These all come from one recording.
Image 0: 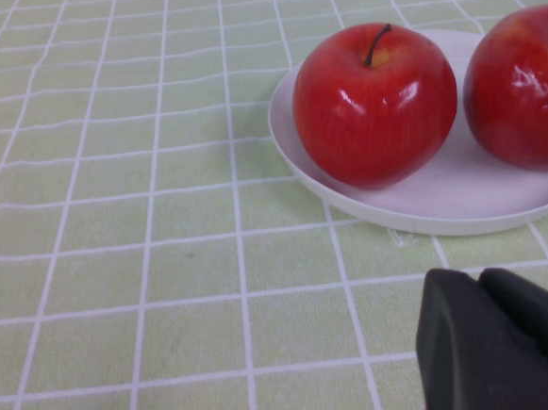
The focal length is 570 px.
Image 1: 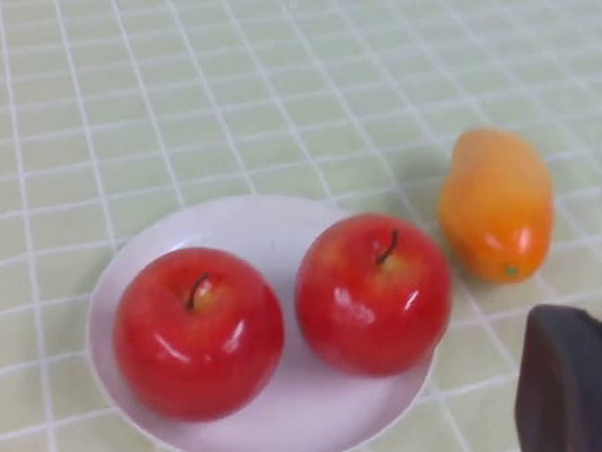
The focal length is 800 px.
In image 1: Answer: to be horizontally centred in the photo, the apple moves right.
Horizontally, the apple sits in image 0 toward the right.
